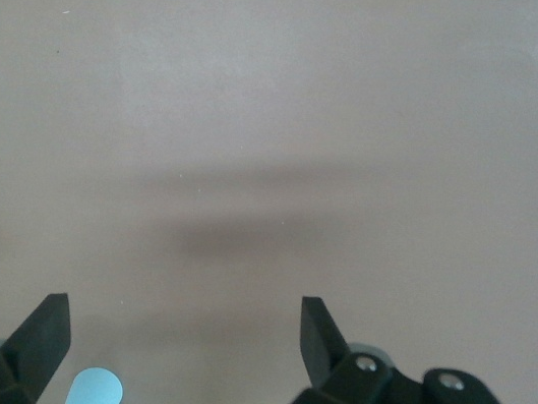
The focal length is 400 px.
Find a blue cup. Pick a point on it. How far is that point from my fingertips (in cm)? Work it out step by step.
Where the fingertips would meet: pixel (189, 304), depth ~ 16.4 cm
Blue cup: pixel (95, 388), depth ~ 54.4 cm
Forward = object depth - fingertip depth = 54.4 - 16.4 = 38.0 cm
Right of the fingertips ~ -15.6 cm
Down from the fingertips ~ 25.6 cm
Distance = sqrt(forward**2 + right**2 + down**2) = sqrt(38.0**2 + (-15.6)**2 + 25.6**2) = 48.4 cm
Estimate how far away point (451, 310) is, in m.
0.559
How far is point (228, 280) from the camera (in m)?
0.558
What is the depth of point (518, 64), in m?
0.514
